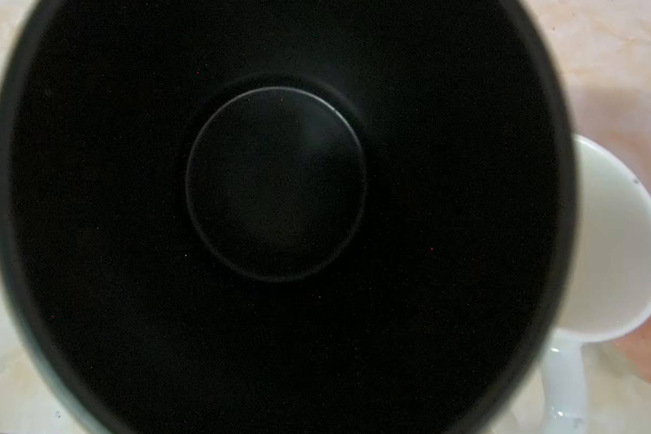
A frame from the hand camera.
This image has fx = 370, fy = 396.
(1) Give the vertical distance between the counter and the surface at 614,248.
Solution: Its height is 2.8 inches.
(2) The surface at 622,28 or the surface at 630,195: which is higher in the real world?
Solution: It's the surface at 630,195.
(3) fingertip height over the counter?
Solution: The tips are 5.1 inches up.
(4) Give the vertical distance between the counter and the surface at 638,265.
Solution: It's 3.2 inches up.
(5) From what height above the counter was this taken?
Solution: The camera is at 9.3 inches.
